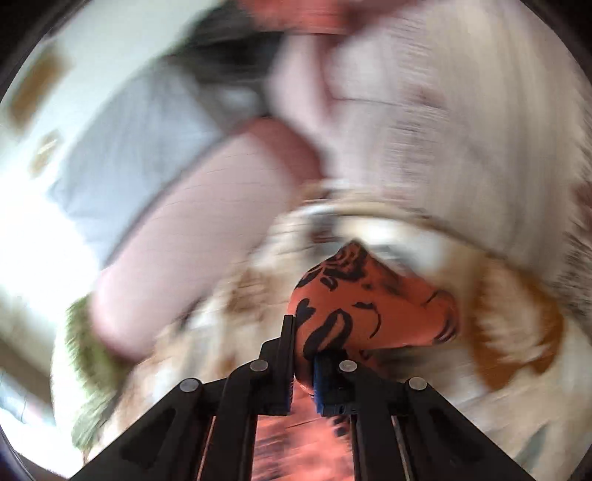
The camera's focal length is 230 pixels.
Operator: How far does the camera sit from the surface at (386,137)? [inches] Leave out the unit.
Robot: 12.0
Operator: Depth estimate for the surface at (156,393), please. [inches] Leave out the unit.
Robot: 14.4
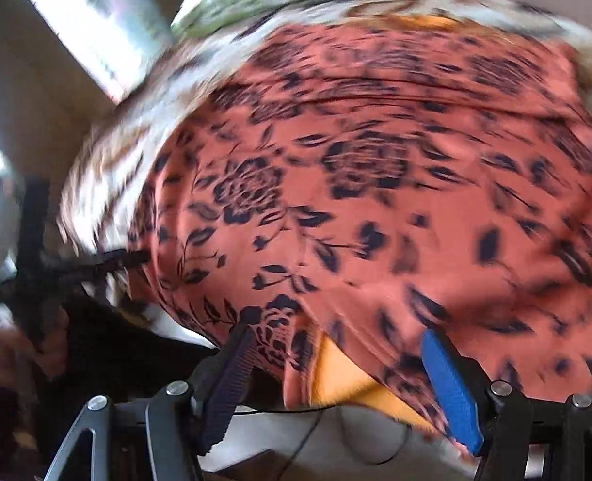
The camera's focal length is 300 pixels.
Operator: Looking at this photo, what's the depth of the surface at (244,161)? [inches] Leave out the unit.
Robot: 11.1
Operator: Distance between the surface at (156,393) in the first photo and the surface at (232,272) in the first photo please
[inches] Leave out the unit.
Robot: 13.3
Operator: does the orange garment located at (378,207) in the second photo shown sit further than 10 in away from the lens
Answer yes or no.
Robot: no
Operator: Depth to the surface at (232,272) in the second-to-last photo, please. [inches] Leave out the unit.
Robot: 18.9
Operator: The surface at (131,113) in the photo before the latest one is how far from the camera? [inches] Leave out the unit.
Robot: 14.5
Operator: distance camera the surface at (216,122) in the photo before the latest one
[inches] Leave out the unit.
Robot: 17.5
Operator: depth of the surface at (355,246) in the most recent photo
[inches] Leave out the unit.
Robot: 7.9
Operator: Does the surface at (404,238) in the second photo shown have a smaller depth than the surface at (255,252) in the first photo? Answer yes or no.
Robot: yes
